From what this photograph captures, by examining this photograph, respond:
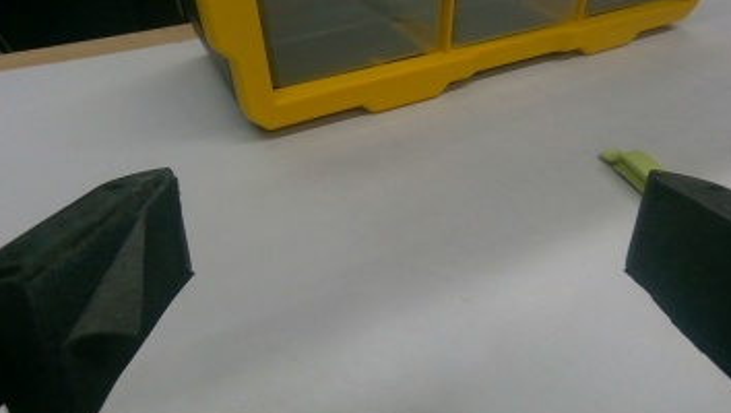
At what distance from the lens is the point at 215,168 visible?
248 mm

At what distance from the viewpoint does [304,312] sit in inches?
6.95

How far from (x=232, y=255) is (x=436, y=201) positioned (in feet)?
0.329

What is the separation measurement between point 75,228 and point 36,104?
1.000 feet

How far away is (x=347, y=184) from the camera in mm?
236

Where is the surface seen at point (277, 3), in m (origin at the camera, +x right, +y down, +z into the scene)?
(-0.043, -0.102, 0.227)

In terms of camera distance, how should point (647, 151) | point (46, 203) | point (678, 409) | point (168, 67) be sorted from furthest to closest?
1. point (168, 67)
2. point (647, 151)
3. point (46, 203)
4. point (678, 409)

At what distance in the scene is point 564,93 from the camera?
1.007ft

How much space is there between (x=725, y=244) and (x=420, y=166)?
18.3 cm

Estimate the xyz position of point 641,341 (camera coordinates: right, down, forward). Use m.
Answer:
(0.104, 0.051, 0.162)

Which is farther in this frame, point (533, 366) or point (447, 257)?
point (447, 257)

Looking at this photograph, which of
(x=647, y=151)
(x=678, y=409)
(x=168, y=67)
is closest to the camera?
(x=678, y=409)

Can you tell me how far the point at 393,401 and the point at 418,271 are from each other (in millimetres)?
58

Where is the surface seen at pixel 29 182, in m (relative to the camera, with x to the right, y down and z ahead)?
(-0.173, -0.012, 0.240)

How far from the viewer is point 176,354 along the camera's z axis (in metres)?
0.164

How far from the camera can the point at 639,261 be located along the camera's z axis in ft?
0.283

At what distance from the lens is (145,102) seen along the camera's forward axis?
30.5 cm

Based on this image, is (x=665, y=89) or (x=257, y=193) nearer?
(x=257, y=193)

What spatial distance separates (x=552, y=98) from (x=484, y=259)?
0.164 meters

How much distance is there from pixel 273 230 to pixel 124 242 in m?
0.141

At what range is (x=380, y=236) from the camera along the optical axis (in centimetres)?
20.7

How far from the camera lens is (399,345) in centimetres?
16.4
